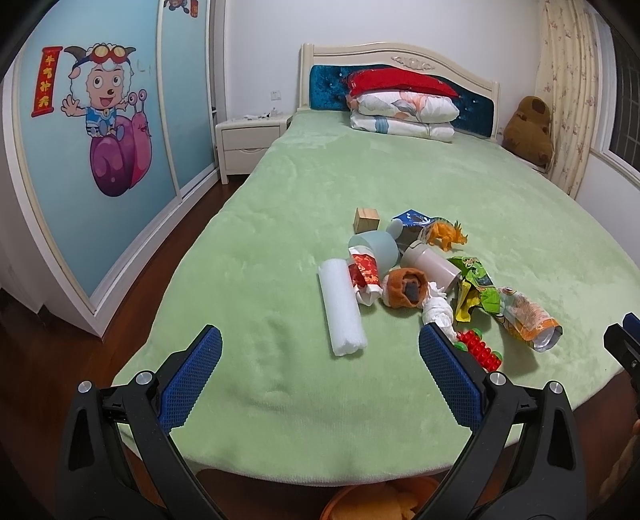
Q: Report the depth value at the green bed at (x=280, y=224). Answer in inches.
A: 16.4
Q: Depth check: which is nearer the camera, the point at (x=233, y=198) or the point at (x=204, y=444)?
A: point at (x=204, y=444)
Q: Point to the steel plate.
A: Steel plate not found
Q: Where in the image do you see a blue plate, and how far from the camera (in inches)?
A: Not in frame
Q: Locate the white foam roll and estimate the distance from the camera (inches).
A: (x=342, y=308), 10.0in
